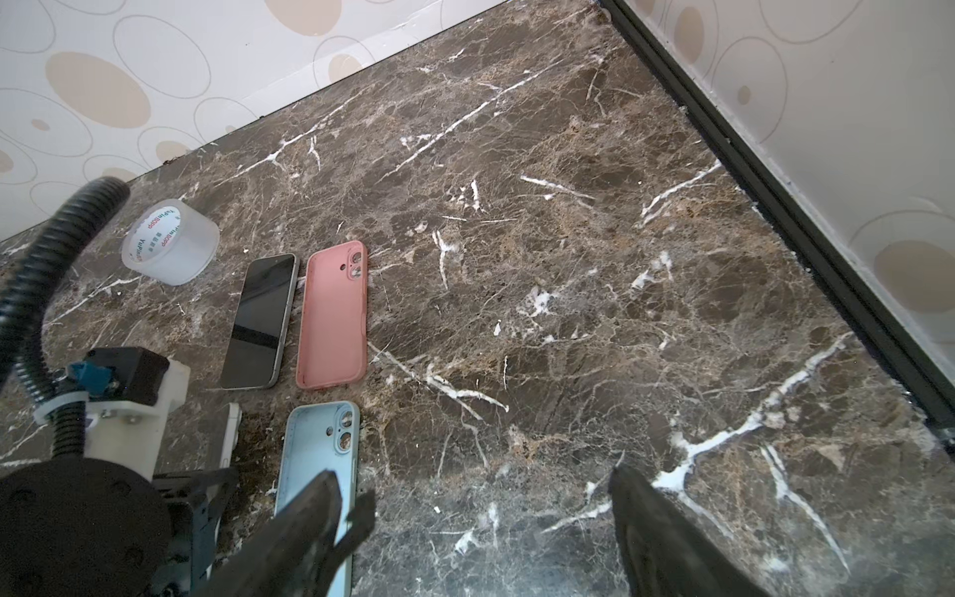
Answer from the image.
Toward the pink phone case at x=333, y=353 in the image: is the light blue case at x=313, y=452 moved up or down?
up
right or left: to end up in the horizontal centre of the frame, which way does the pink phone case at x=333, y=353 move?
right
